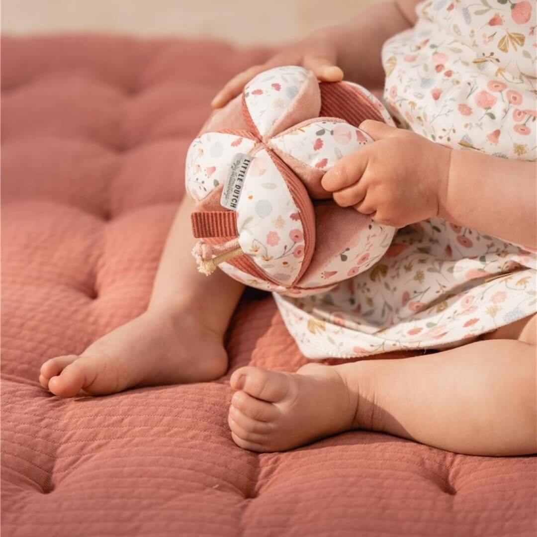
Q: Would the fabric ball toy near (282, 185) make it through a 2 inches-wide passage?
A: no
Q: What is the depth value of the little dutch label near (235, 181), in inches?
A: roughly 25.2 inches
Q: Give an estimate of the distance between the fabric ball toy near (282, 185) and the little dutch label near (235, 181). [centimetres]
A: roughly 2.8 centimetres
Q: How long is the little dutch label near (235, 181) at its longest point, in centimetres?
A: roughly 3.4 centimetres
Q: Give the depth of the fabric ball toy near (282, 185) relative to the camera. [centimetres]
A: roughly 63.6 centimetres
